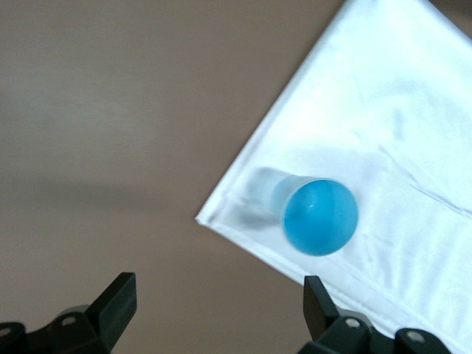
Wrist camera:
How much more must the gripper move forward for its fingers to be level with the white cloth at (372, 116)?
a) 3.3 in b) 6.5 in c) 1.7 in
b) 6.5 in
In the eye-in-hand camera, how far vertically is the white cloth at (372, 116) from the gripper's approach line?
a) 4.7 in up b) 4.7 in down
a) 4.7 in up
For the white cloth at (372, 116), what's the left/right correction for the gripper?
a) 6.3 in left b) 6.3 in right
b) 6.3 in right
